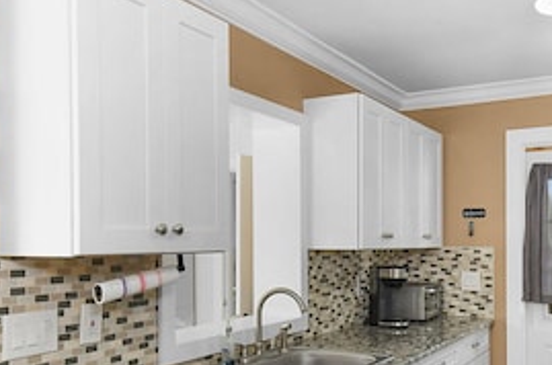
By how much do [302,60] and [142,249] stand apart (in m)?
1.74

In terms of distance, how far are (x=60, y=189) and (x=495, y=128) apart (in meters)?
3.08

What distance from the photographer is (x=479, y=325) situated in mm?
3658

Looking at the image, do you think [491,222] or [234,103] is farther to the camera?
[491,222]

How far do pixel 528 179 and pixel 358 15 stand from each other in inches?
69.7

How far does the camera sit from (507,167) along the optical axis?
3924 mm

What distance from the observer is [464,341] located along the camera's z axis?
3353mm

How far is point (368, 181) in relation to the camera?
3.21 metres

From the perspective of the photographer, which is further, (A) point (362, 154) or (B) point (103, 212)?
(A) point (362, 154)

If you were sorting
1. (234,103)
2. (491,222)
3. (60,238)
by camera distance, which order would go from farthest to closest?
(491,222) → (234,103) → (60,238)

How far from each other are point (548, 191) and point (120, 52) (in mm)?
2989

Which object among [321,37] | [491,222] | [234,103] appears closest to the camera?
[234,103]

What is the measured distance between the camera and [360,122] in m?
3.17

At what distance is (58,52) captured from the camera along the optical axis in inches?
68.5

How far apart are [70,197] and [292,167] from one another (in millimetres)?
1603

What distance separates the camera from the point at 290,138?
3157 millimetres

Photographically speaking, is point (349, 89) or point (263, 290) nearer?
point (263, 290)

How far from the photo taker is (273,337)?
285 centimetres

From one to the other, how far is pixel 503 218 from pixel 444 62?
3.63 ft

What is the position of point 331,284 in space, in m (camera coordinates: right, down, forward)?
(0.32, 0.58, 3.42)

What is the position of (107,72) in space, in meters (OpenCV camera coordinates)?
(-0.44, -0.28, 1.77)

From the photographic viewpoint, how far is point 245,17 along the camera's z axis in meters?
2.80

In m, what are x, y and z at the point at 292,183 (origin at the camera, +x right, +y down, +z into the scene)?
(0.09, 0.02, 3.15)
